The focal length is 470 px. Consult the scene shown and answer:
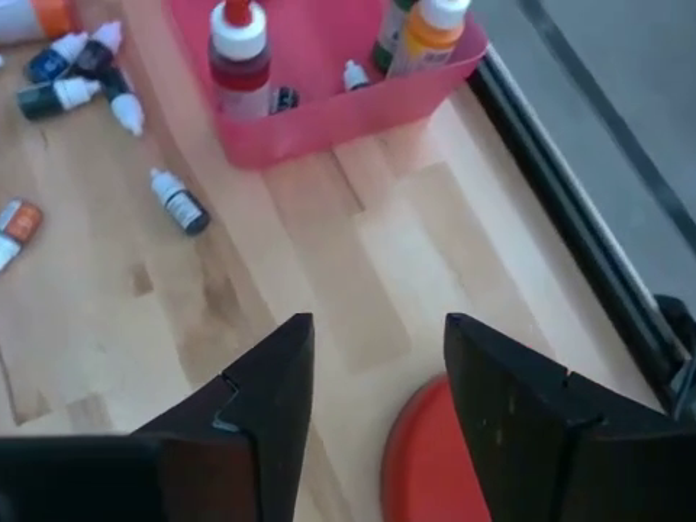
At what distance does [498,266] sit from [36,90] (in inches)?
12.76

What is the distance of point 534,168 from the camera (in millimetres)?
353

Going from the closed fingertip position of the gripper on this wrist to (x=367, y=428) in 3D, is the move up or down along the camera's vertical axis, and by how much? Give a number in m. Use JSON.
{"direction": "down", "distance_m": 0.081}

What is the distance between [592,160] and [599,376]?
142.6cm

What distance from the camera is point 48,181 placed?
0.295 m

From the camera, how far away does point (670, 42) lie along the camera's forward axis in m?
1.792

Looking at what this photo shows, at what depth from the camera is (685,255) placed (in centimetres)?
147.1

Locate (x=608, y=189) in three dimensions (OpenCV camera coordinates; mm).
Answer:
(831, -230, 1506)

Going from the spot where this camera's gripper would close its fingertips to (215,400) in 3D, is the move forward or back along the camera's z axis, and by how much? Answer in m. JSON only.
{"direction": "back", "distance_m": 0.044}

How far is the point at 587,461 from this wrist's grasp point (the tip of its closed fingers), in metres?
0.055

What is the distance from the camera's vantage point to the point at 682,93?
171.3 centimetres

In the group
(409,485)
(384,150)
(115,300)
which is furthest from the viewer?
(384,150)

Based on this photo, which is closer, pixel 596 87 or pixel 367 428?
pixel 367 428

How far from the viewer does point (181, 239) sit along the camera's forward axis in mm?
298

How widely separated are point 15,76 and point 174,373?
23.3 cm

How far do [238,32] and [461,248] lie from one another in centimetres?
19.6

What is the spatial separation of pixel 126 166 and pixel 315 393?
7.54 inches

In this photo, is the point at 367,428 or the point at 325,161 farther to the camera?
the point at 325,161

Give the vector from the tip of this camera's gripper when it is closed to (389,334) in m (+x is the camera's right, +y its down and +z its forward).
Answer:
(0.017, 0.028, 0.193)

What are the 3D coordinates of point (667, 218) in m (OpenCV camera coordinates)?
(1.026, -0.137, 1.509)

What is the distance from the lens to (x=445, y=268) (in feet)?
1.065

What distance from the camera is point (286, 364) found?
0.078m

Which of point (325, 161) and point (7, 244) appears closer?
point (7, 244)

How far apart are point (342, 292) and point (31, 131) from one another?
229 mm

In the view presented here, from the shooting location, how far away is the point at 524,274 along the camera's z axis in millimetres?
334

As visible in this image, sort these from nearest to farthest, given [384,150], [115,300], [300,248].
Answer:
[115,300] → [300,248] → [384,150]

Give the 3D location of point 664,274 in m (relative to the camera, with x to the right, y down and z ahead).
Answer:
(0.964, 0.042, 1.431)
